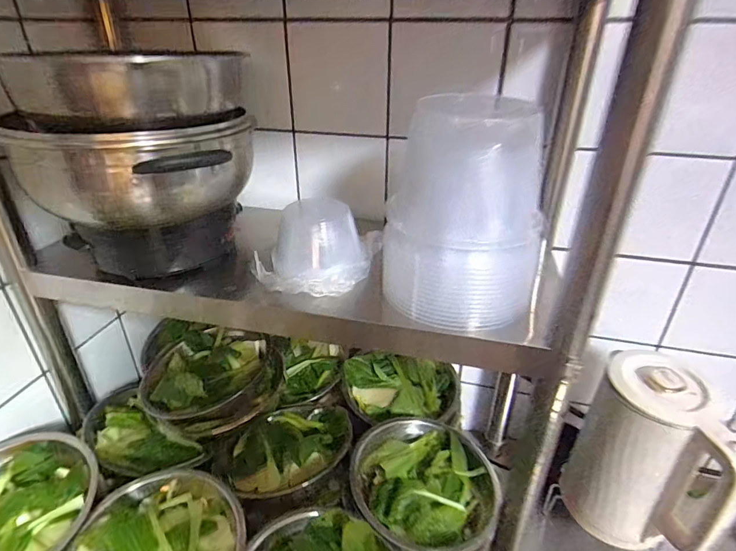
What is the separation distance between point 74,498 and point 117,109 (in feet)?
1.507

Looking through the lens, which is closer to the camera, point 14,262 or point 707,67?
point 14,262

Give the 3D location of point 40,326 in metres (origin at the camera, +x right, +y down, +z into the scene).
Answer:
(-0.443, 0.070, 0.591)

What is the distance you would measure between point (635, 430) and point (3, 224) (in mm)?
806

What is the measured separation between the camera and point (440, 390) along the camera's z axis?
73.7cm

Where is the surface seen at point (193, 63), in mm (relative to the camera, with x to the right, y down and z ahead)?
(-182, -221, 455)

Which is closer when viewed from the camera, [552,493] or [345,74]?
[345,74]

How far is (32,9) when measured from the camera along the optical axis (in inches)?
21.72

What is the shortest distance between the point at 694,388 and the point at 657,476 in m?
0.120

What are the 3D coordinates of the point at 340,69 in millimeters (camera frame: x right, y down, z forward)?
(-39, -297, 630)

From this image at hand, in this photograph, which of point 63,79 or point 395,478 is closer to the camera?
point 63,79

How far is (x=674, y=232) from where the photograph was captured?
71.8 centimetres

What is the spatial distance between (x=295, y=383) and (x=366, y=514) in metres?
0.281

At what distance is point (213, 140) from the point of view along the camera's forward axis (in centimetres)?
49.6

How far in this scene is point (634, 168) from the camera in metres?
0.325

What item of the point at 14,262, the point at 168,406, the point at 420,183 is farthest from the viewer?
the point at 168,406

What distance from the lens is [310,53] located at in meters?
0.626

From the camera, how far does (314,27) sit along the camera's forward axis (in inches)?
23.90

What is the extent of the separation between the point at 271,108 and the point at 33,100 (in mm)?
316

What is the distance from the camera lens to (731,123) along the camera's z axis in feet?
2.065

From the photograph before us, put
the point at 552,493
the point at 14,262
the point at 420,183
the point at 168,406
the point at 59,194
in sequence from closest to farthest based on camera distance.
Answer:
the point at 420,183 → the point at 59,194 → the point at 14,262 → the point at 168,406 → the point at 552,493

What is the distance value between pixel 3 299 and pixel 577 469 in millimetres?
810

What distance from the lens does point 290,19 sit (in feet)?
1.987
